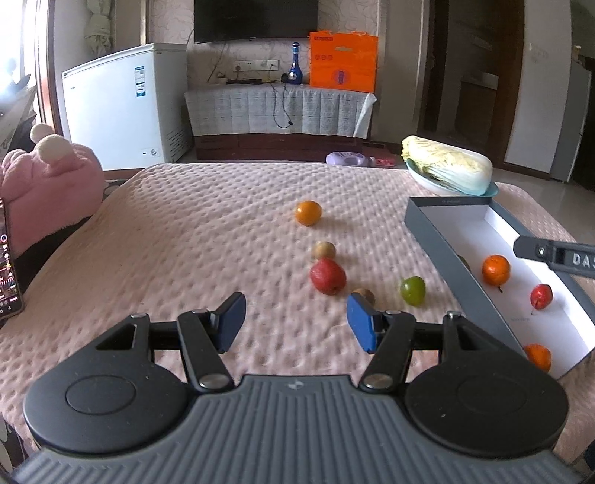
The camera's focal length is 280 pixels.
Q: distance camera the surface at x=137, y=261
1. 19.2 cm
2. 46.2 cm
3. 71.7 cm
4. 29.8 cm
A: 4
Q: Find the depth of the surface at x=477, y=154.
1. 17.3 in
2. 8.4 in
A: 1
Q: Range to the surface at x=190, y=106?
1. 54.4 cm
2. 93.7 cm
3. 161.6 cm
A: 3
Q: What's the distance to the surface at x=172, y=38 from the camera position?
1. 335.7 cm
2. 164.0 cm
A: 2
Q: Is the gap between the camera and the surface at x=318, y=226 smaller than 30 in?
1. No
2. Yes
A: 2
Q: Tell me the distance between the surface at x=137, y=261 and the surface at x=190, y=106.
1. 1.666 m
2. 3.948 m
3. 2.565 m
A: 1
